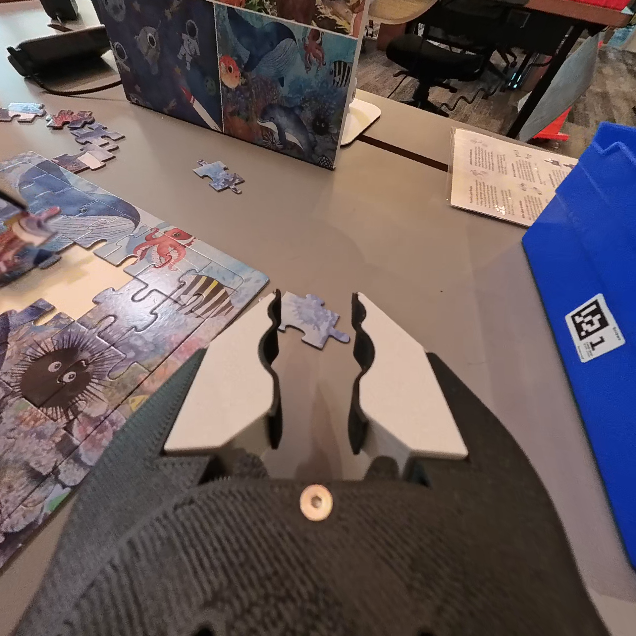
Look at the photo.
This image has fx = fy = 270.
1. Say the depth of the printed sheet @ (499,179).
about 347 mm
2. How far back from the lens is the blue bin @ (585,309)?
about 191 mm
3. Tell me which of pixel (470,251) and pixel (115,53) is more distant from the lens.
pixel (115,53)
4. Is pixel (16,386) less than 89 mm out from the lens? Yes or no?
no
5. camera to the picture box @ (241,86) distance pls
about 298 mm
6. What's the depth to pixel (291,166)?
about 318 mm
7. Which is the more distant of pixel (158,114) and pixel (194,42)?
pixel (158,114)
